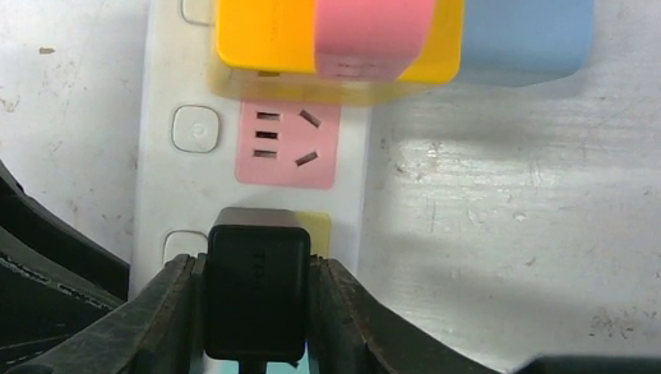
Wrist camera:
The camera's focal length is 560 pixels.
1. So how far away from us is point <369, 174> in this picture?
It's 21.9cm away.
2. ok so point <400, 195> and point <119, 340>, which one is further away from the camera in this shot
It's point <400, 195>.
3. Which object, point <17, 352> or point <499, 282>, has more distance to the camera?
Point <499, 282> is further.
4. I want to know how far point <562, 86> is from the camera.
19.4cm or so.
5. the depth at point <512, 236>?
Around 19.9cm.
